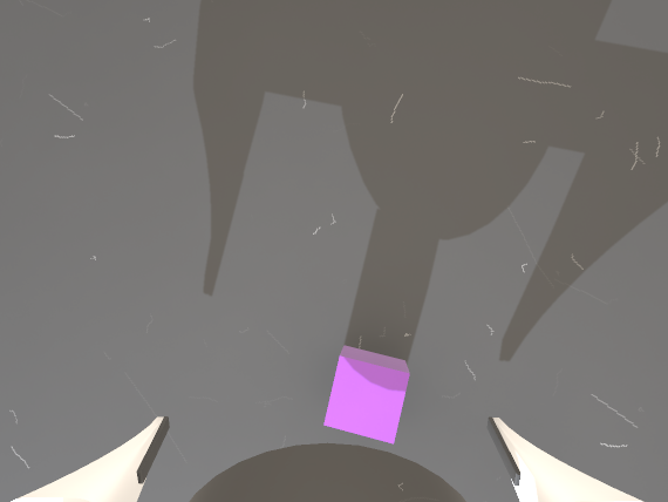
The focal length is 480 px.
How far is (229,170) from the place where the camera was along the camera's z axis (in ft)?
0.617

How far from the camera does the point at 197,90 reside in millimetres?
191

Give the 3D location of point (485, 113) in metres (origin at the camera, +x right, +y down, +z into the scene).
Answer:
(0.056, -0.051, 0.181)

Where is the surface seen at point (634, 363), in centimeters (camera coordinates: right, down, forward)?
(10.7, 4.0, 17.3)

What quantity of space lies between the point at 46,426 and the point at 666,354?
0.237 metres

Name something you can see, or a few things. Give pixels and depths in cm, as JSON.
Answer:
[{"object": "cube", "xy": [367, 394], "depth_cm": 15.7}]

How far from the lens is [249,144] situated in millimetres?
188

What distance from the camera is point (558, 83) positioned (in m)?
0.179

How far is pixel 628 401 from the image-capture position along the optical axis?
0.172m

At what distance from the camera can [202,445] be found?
0.604ft

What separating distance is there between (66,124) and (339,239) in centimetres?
12.2

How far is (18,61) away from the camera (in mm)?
198

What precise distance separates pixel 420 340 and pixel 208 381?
0.083 meters

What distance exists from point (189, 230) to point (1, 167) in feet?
0.282

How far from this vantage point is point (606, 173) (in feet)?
0.579
